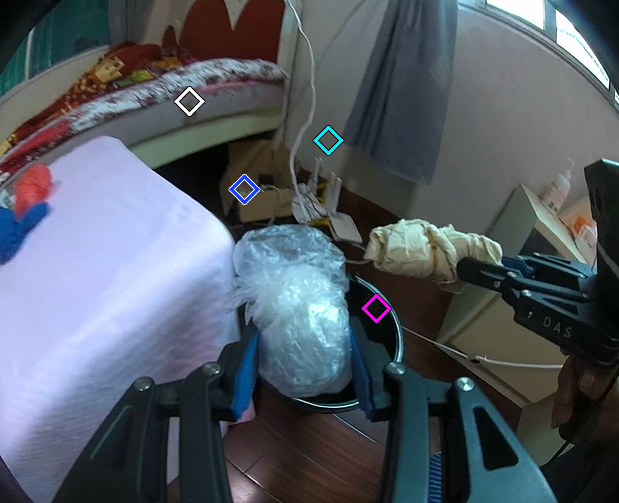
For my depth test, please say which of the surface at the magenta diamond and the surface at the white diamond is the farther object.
surface at the white diamond

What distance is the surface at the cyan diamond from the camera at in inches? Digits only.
35.6

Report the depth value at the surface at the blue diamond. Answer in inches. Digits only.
37.6

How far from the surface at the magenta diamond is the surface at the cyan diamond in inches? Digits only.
29.5

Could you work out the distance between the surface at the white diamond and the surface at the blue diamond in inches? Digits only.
18.1

